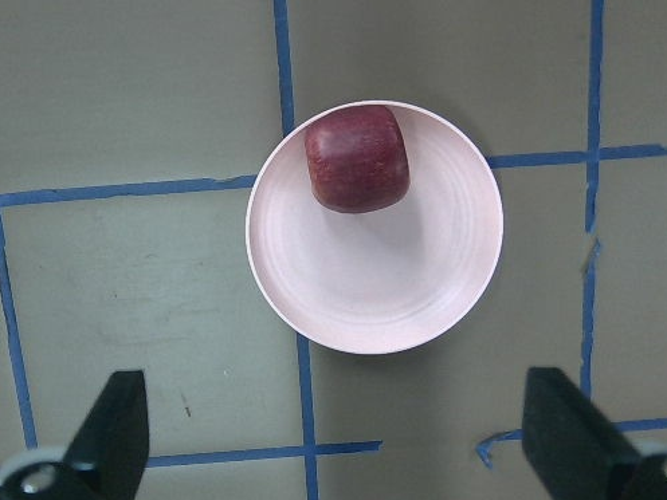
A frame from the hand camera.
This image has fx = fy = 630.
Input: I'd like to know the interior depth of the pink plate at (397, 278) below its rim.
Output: 2.1 cm
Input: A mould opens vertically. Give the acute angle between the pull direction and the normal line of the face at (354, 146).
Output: 21°
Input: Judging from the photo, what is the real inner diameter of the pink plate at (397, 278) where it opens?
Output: 18.5 cm
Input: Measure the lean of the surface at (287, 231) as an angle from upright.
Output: 77°
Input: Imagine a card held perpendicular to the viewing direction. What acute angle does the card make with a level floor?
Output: 14°
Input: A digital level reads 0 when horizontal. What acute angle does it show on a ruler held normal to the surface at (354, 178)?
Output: 76°
